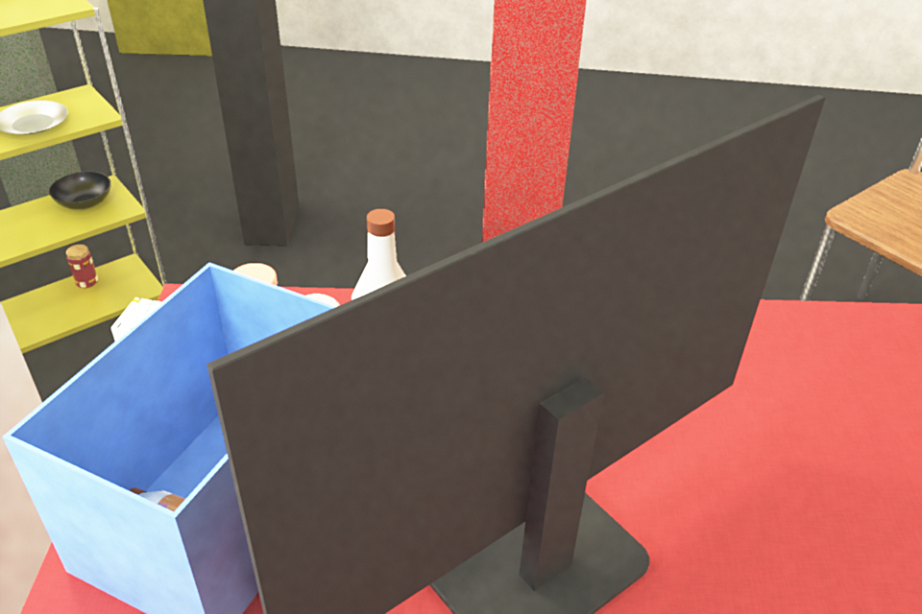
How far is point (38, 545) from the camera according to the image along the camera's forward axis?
1521mm

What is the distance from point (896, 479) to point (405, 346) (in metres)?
0.763

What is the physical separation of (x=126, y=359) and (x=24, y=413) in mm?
671

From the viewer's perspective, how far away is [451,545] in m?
0.811

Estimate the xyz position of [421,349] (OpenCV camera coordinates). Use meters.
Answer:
(-0.029, 0.031, 0.621)

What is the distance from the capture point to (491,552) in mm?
962

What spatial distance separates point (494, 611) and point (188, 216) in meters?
2.390

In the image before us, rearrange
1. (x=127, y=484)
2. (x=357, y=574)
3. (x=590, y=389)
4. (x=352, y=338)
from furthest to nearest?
(x=127, y=484) > (x=590, y=389) > (x=357, y=574) > (x=352, y=338)

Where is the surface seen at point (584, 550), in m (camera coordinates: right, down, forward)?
(0.138, 0.272, 0.967)

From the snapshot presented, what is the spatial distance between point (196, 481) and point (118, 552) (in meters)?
0.199

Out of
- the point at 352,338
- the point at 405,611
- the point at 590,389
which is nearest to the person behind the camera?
the point at 352,338

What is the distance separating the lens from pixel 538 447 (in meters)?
0.799

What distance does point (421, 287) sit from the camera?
584 mm

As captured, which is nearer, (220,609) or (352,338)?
(352,338)

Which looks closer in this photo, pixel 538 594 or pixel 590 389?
pixel 590 389

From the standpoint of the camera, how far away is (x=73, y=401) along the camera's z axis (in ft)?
2.838

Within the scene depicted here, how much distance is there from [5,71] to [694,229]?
2.550 metres

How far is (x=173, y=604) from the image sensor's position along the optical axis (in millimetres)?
858

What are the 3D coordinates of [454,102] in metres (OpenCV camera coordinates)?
(-0.027, -0.875, 3.694)

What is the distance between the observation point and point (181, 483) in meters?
1.033

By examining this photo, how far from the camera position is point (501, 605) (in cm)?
91.2

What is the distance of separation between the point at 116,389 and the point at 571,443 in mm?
486

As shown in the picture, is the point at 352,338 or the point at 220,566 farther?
the point at 220,566
